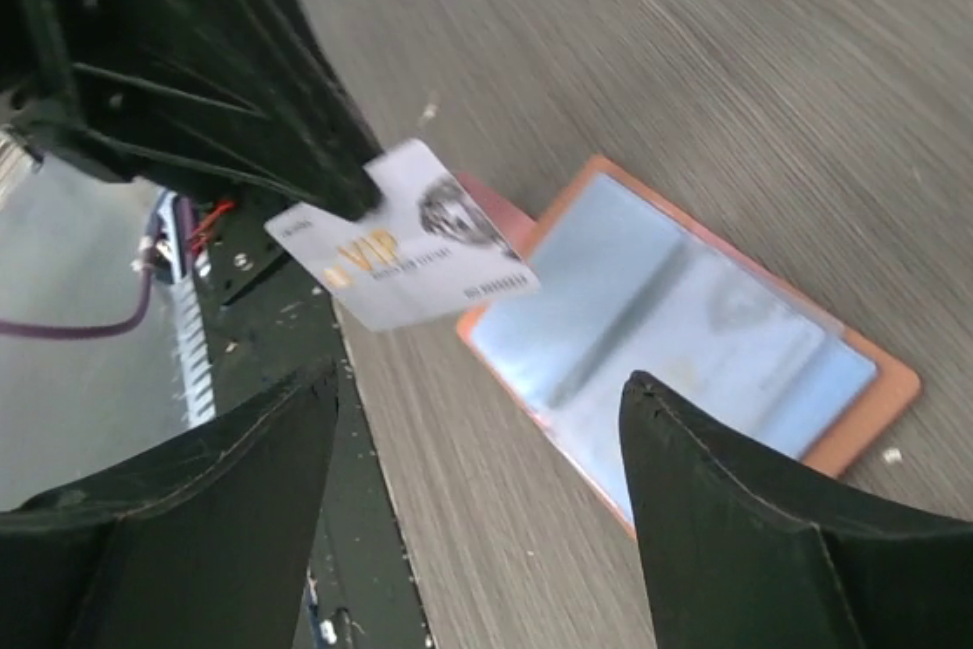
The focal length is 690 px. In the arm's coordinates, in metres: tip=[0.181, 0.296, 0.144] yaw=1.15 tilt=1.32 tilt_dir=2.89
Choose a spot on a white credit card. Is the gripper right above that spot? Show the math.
White credit card: at (424, 259)
Where the gripper would land: (672, 462)
Offset right in the picture ≈ -0.033 m
Offset up in the picture ≈ 0.047 m
Picture right, in the arm's axes = (cos(yaw), sin(yaw)) = (cos(1.15), sin(1.15)) = (0.408, 0.913)
Picture up, in the arm's axes = (-sin(yaw), cos(yaw)) = (-0.913, 0.408)
Move = offset right × picture right + offset up × picture up = -0.033 × (0.408, 0.913) + 0.047 × (-0.913, 0.408) = (-0.056, -0.011) m
New position = tip + move = (0.181, 0.296) + (-0.056, -0.011) = (0.125, 0.285) m
Distance to move = √((-0.056)² + (-0.011)²) = 0.057 m
Lined up (within 0.02 m)? 0.057 ≥ 0.02, so no
